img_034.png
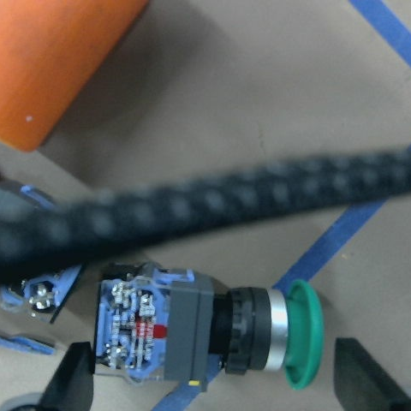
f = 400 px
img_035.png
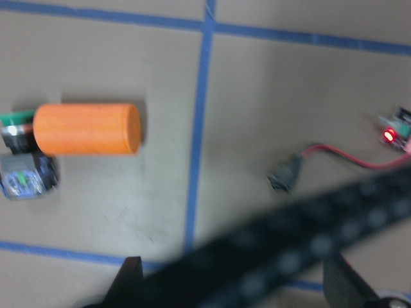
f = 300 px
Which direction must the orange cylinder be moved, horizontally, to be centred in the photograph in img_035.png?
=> Right.
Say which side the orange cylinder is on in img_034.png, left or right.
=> Left.
